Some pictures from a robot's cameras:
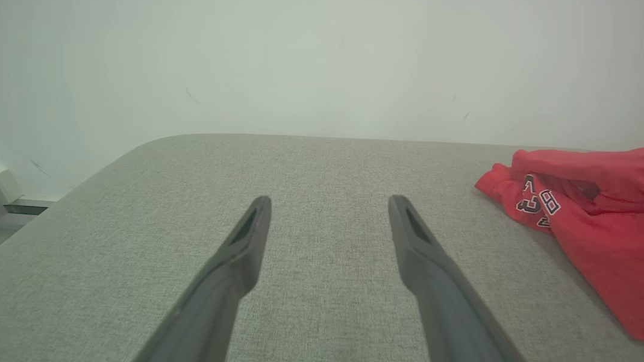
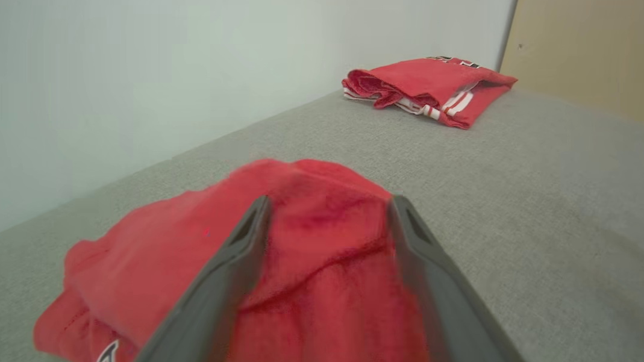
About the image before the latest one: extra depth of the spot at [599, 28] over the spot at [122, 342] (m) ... 0.339
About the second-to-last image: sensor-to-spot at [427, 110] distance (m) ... 0.616
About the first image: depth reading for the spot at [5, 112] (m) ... 0.678
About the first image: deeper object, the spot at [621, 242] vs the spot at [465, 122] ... spot at [465, 122]
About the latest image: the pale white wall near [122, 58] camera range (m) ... 0.400
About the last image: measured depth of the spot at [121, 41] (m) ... 0.393
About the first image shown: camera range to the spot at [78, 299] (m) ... 0.210
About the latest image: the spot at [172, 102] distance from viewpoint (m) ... 0.464
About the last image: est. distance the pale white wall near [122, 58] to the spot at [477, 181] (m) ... 0.466
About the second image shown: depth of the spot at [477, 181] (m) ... 0.253
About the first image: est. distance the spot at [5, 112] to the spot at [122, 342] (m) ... 0.844
